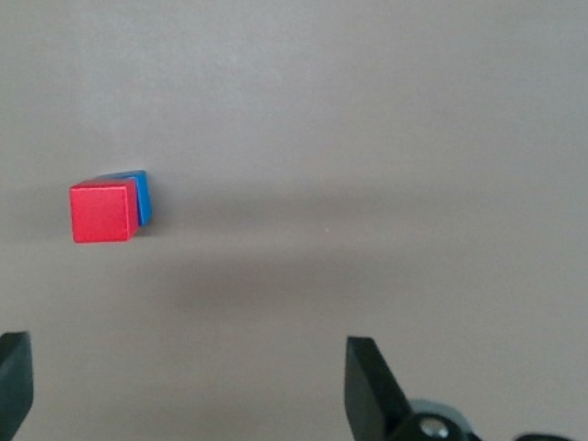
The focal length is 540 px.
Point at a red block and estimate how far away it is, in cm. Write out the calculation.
Location: (104, 202)
Edges: (72, 211), (137, 209)
Size in the image = √((137 − 72)² + (211 − 209)²) = 65 px
True size ≈ 5.6 cm
Depth = focal length × true size ÷ size in the image = 540 × 5.6 ÷ 65 = 46.5 cm
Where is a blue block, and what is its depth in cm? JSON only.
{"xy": [144, 179], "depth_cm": 54.1}
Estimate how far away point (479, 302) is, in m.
0.560
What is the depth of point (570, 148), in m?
0.548
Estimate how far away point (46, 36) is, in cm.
53.9
